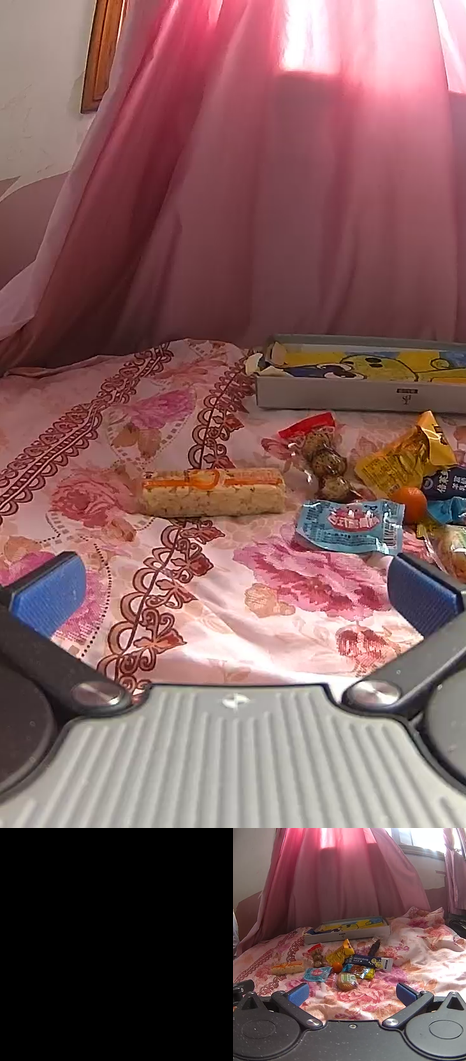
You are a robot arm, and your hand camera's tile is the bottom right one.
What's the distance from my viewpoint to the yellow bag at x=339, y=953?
18.3 inches

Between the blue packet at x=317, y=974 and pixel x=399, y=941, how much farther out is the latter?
3.6 inches

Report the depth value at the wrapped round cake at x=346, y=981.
13.6 inches

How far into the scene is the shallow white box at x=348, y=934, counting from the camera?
19.9 inches

